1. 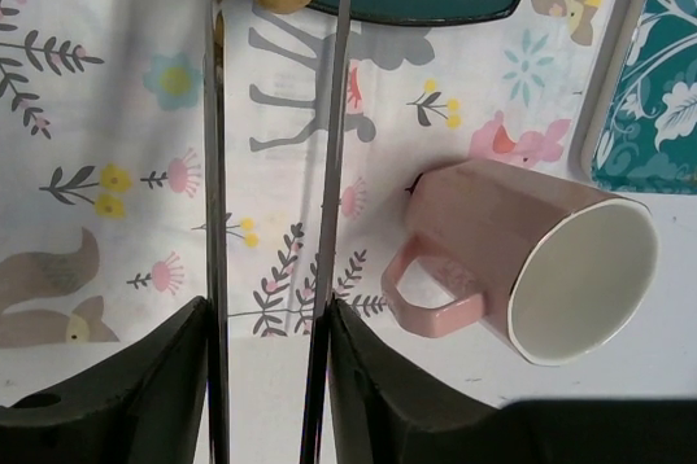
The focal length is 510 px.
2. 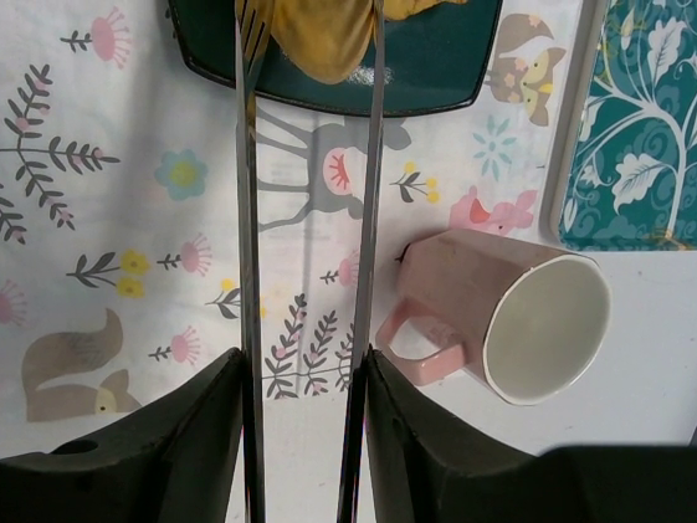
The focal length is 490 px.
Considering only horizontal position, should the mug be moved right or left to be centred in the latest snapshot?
Left
